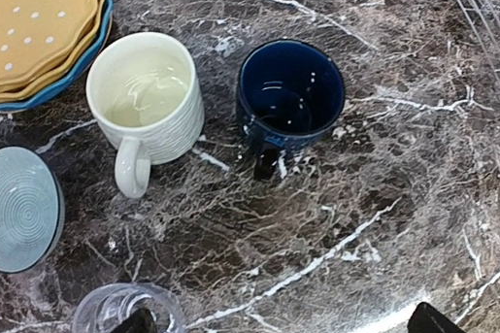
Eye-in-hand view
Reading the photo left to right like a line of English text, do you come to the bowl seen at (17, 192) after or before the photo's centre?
Before.
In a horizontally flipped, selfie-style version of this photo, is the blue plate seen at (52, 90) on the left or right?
Right.
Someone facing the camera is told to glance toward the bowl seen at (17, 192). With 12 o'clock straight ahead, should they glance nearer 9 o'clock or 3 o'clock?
3 o'clock.
